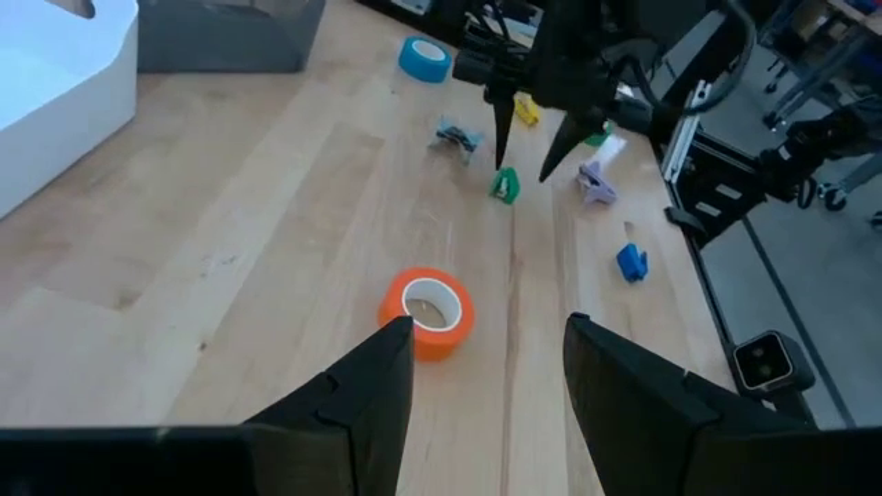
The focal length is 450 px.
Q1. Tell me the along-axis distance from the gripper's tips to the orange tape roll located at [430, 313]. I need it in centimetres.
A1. 19 centimetres

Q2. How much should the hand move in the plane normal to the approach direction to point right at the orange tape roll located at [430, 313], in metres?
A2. left: 0.02 metres; down: 0.10 metres

